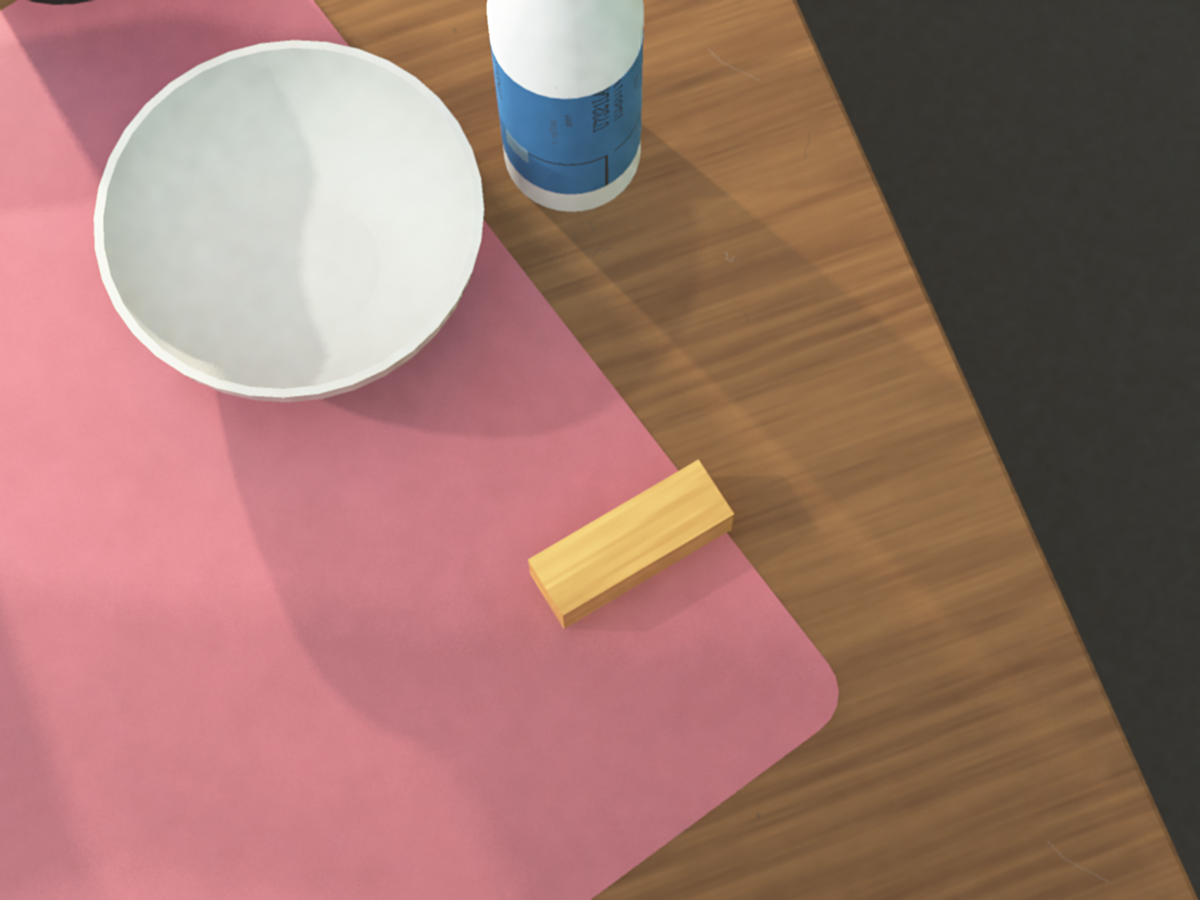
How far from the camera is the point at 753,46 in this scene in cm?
79.1

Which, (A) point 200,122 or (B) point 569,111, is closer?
(B) point 569,111

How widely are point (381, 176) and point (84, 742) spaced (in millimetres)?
230

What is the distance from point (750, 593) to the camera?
2.373 feet

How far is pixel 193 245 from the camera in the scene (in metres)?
0.756

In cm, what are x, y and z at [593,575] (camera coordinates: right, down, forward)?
(-0.2, 4.3, 70.6)

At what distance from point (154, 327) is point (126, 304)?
16 mm

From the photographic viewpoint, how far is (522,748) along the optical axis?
707mm

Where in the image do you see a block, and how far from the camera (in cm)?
(631,543), 70.9 cm

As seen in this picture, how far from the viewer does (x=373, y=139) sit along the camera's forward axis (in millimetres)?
759

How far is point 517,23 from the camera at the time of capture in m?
0.663

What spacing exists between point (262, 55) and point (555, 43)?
130 mm

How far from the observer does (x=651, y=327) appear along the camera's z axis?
756 millimetres

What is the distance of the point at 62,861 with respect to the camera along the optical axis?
69.7 centimetres

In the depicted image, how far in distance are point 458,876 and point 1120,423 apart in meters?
0.899

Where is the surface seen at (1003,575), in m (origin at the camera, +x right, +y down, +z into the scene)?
(0.142, 0.044, 0.725)

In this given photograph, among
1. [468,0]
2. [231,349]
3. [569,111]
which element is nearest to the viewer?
[569,111]
